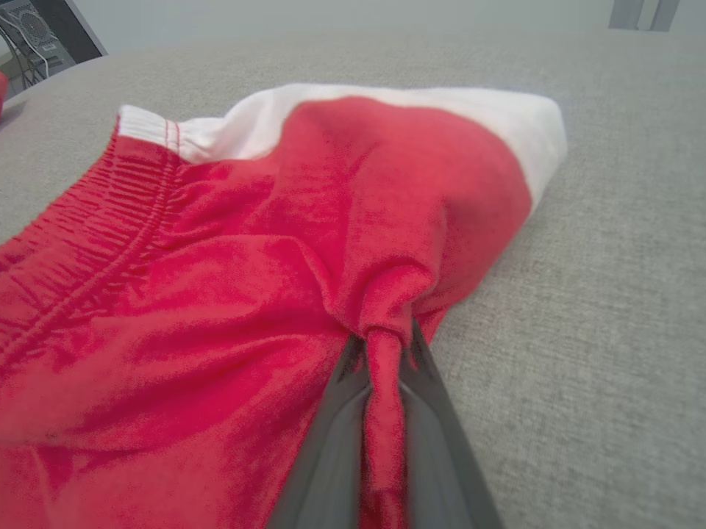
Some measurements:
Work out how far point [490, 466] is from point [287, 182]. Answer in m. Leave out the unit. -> 0.093
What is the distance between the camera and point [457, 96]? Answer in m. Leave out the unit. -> 0.111
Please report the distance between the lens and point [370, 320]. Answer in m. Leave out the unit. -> 0.081
